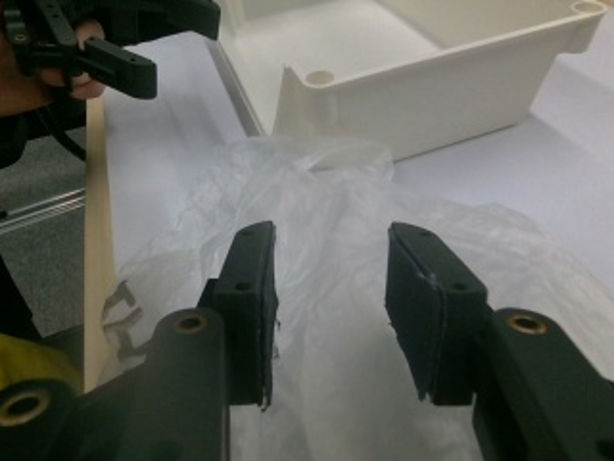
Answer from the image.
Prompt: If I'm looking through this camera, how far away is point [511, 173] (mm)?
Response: 279 millimeters

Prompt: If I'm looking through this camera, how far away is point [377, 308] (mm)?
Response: 193 millimeters

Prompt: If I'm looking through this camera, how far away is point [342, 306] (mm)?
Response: 196 millimeters

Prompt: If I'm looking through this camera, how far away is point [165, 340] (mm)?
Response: 64 millimeters

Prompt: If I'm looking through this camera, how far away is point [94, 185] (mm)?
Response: 322 millimeters

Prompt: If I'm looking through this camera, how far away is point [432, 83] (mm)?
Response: 244 millimeters

